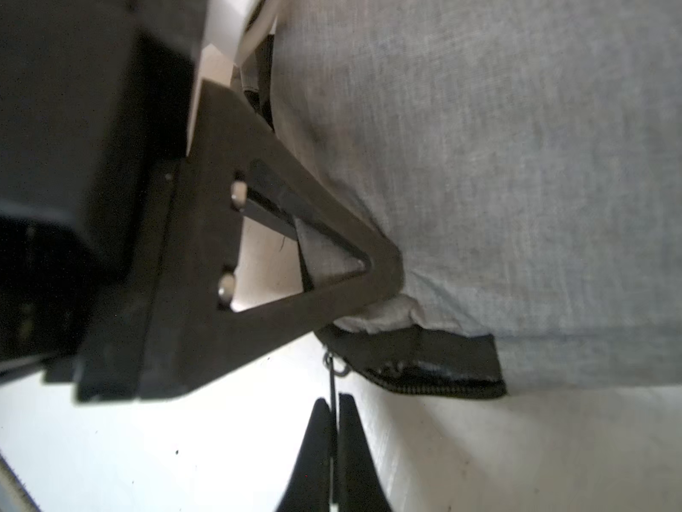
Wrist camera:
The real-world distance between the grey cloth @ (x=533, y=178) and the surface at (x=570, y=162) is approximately 10 mm.
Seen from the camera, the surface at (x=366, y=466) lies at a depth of 68 mm.
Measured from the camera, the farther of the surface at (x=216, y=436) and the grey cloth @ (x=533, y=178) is the surface at (x=216, y=436).
